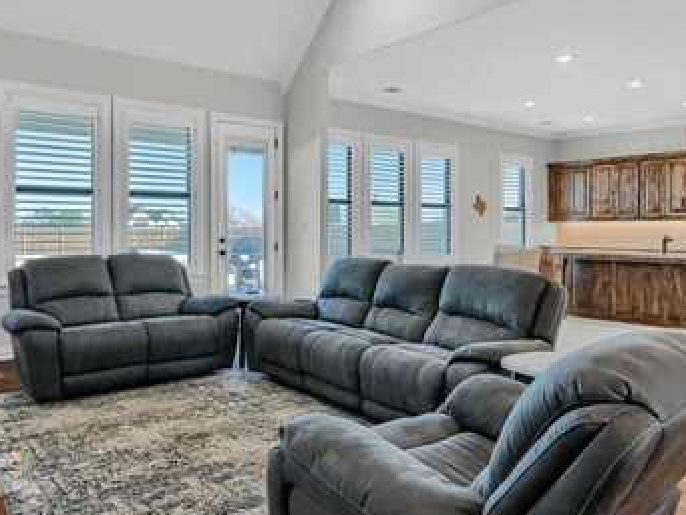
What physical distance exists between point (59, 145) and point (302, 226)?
2.67 m

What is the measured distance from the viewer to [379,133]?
25.8ft

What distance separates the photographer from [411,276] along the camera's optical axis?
13.6ft

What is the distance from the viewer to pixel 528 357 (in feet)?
9.76

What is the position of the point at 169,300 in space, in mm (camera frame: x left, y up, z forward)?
(1453, -356, 4718)

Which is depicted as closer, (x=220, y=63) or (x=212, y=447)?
(x=212, y=447)

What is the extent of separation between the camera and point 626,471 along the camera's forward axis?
3.63 feet

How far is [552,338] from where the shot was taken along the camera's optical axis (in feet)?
11.5

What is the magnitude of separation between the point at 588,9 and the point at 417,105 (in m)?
3.58

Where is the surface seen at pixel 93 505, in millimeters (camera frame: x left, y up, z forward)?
(1068, -1054, 2412)

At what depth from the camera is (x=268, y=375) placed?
441 cm

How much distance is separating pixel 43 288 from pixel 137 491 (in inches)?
88.9

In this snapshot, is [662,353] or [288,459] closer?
[662,353]

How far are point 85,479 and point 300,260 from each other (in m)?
4.08

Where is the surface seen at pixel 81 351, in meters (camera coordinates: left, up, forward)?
(1.77, -0.63, 3.77)

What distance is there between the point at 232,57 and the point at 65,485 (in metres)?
4.71

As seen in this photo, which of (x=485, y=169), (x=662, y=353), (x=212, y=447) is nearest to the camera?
(x=662, y=353)

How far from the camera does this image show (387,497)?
1419 mm

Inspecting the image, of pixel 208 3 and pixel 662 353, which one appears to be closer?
pixel 662 353

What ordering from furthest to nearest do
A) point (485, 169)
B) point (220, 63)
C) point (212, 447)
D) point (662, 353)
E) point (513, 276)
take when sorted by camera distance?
point (485, 169) → point (220, 63) → point (513, 276) → point (212, 447) → point (662, 353)

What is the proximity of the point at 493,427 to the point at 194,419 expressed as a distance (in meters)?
2.04

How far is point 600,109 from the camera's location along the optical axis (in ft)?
27.4

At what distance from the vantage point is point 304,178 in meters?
6.45
